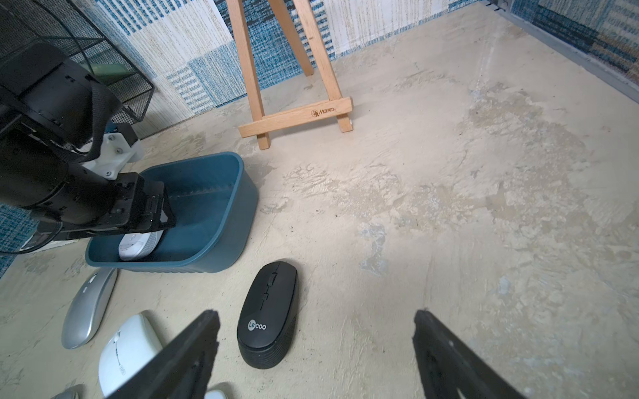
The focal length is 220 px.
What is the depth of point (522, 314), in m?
0.188
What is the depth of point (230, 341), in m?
0.256
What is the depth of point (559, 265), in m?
0.197
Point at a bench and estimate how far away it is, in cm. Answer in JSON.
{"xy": [450, 207], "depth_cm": 25.5}
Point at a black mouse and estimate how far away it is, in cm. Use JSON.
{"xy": [268, 314], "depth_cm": 22.9}
